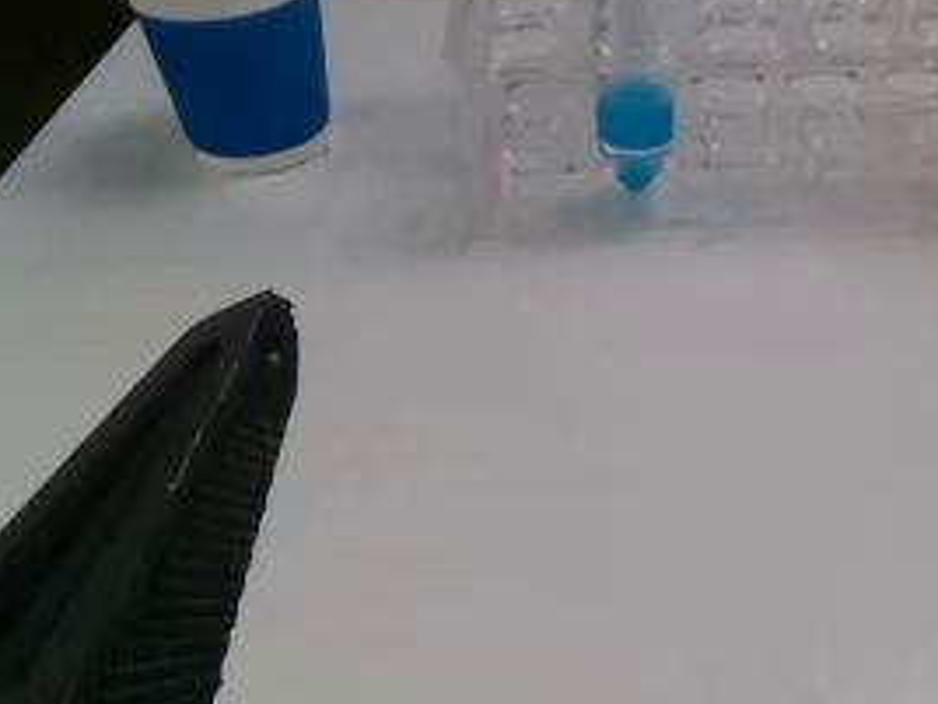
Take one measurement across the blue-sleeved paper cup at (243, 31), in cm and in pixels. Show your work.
Real size ≈ 6.3 cm
Edge pixels: (147, 38), (318, 27)
Size in the image = √((318 − 147)² + (38 − 27)²) = 171 px
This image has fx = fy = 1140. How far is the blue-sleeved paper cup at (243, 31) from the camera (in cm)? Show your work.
Depth = focal length × real size ÷ size in the image = 1140 × 6.3 ÷ 171 = 42.0 cm
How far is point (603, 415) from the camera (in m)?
0.344
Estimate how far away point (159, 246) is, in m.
0.425
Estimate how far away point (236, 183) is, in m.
0.459
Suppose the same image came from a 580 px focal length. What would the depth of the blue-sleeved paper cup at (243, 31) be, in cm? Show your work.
Depth = focal length × real size ÷ size in the image = 580 × 6.3 ÷ 171 = 21.4 cm
